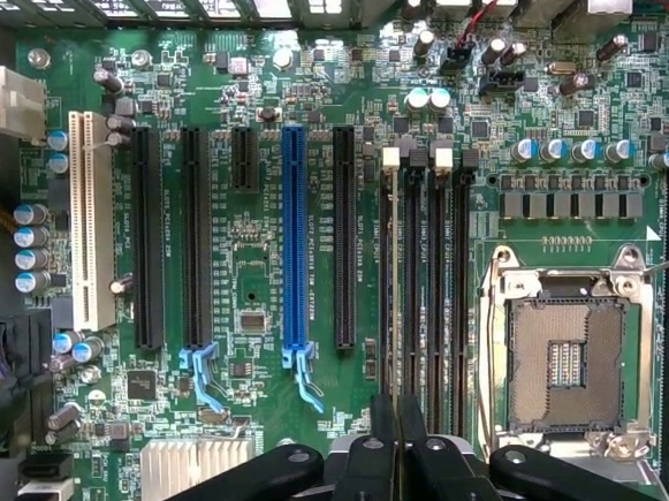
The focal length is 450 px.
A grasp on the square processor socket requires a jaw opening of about 4.9 centimeters.
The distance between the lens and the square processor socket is 19.6 centimeters.
